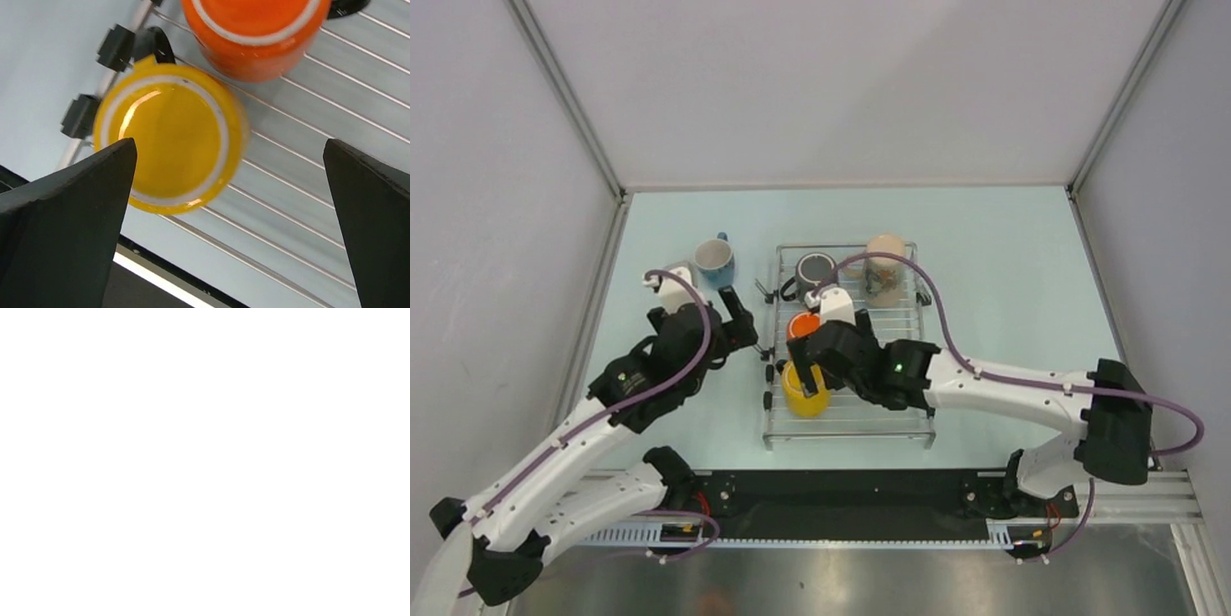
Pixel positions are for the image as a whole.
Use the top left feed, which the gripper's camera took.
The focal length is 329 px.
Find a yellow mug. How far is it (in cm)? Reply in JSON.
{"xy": [165, 136], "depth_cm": 17.4}
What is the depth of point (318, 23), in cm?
16.9
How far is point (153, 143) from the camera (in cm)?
17.4
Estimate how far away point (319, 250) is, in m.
0.290
